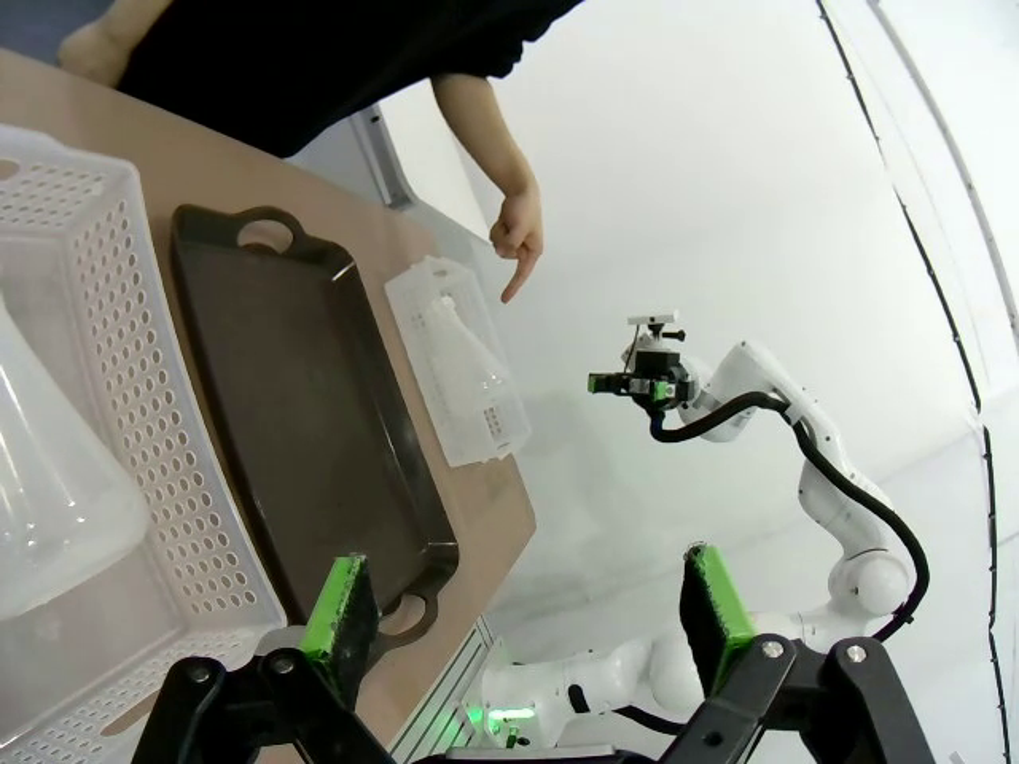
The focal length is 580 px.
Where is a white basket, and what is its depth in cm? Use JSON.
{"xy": [483, 433], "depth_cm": 74.6}
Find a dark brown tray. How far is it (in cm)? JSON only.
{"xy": [327, 468], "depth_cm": 49.7}
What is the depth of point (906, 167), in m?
1.316
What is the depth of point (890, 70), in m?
1.275
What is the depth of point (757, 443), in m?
1.556
